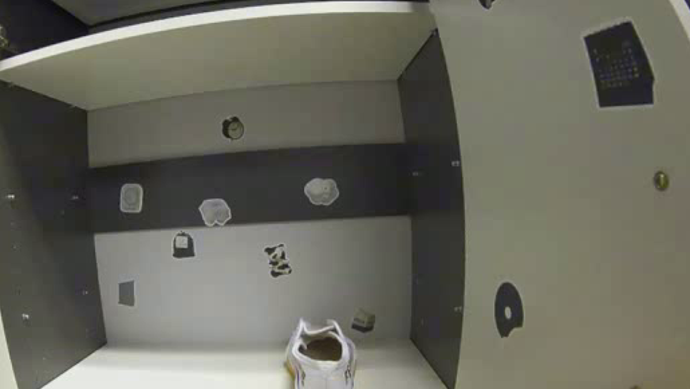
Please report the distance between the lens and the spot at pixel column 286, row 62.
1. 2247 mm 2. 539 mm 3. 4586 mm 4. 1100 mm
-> 2. 539 mm
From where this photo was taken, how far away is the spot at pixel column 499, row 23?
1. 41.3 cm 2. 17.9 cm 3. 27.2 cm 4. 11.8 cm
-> 3. 27.2 cm
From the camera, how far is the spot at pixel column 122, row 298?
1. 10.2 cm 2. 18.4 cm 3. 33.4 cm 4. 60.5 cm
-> 4. 60.5 cm
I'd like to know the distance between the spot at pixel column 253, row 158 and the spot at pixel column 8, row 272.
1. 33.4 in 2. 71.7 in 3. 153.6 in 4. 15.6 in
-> 4. 15.6 in
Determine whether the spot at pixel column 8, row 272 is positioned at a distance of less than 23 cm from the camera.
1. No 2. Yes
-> 1. No
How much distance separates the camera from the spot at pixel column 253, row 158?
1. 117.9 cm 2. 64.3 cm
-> 2. 64.3 cm
